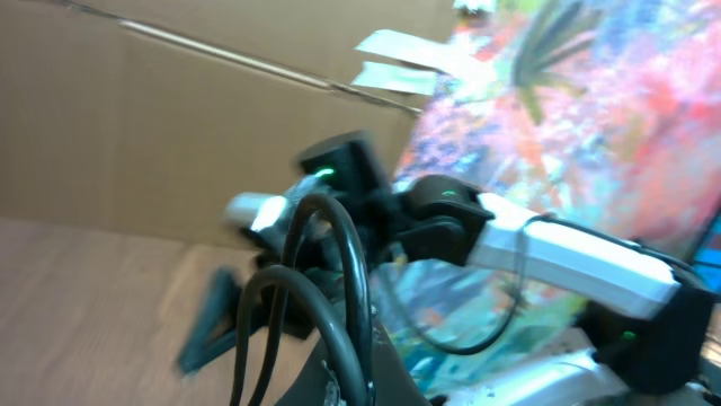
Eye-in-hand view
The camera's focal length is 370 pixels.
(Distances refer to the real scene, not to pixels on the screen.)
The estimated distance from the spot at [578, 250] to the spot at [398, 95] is 57.5 cm.
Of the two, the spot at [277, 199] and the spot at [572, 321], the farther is the spot at [572, 321].
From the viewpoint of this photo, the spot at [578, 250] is 32.5 cm away.
